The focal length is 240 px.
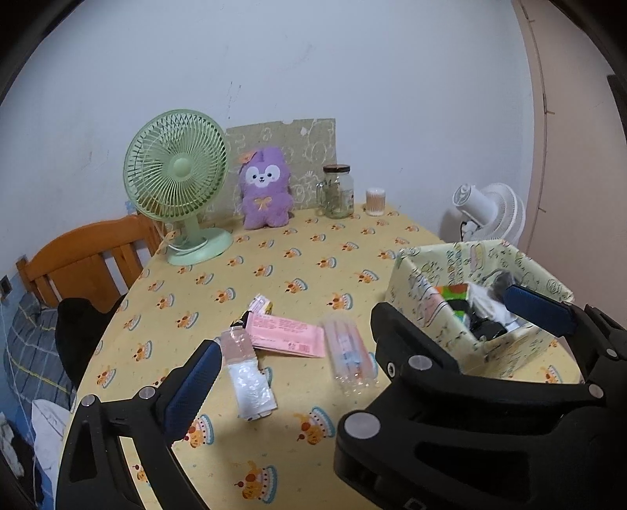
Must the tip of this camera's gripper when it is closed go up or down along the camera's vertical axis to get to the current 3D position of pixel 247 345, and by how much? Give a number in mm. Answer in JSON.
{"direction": "down", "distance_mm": 33}

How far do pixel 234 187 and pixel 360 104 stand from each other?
45.2cm

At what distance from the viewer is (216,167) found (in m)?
0.410

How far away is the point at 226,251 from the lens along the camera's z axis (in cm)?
51.3

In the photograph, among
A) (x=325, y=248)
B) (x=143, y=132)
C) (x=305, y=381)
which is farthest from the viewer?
(x=325, y=248)

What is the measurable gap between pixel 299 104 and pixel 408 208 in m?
0.508

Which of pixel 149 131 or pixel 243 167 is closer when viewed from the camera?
pixel 149 131

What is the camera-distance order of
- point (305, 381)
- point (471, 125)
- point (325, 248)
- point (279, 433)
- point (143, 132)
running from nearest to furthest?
1. point (279, 433)
2. point (305, 381)
3. point (143, 132)
4. point (325, 248)
5. point (471, 125)

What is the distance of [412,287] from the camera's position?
0.731 ft

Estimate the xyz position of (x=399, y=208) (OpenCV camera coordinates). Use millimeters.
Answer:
(292, -229, 786)

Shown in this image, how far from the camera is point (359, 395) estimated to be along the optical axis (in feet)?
0.712

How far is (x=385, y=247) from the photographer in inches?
18.82

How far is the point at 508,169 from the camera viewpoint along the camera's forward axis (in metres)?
0.775

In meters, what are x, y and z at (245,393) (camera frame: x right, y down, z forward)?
(-0.064, 0.109, 0.196)

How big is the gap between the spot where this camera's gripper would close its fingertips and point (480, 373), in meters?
0.131

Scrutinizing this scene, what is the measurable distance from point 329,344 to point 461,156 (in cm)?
88.0

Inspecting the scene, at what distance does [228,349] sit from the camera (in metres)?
0.215

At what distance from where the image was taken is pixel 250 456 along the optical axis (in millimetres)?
165

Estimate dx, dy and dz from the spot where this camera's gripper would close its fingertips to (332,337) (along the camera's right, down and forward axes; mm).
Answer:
(19, 36, 136)

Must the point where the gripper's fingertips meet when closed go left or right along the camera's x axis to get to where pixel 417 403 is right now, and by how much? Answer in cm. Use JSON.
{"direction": "right", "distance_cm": 2.7}

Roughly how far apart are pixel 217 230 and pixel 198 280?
20.0cm

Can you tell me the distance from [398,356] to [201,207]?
47.1 cm

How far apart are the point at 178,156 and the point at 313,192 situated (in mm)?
436

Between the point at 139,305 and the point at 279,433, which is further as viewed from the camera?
the point at 139,305

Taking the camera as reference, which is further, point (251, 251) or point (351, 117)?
point (351, 117)

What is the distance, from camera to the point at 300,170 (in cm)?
65.7

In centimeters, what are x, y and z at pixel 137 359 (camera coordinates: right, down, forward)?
(-24.9, 11.9, 25.3)
